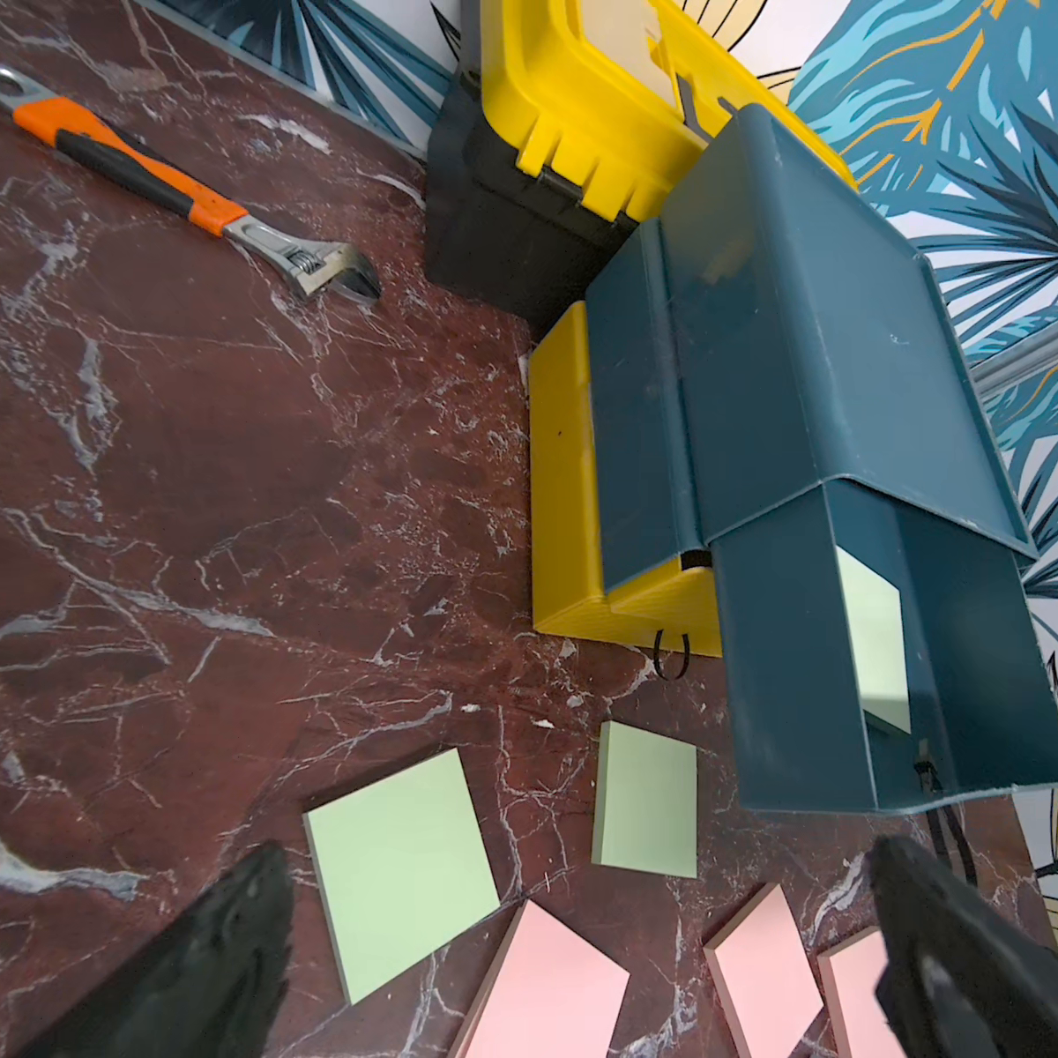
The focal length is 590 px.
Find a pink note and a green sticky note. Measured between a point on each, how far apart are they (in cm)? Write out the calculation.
Pink note: at (757, 960), depth ≈ 38.6 cm
Green sticky note: at (393, 839), depth ≈ 28.6 cm
Difference across the image ≈ 24.0 cm
Depth difference = 38.6 - 28.6 = 10.0 cm
Total distance = √(difference across the image² + depth difference²) = √(24.0² + 10.0²) = 26.0 cm
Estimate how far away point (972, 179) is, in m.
0.585
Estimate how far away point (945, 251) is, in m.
0.660
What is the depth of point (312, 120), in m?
0.423
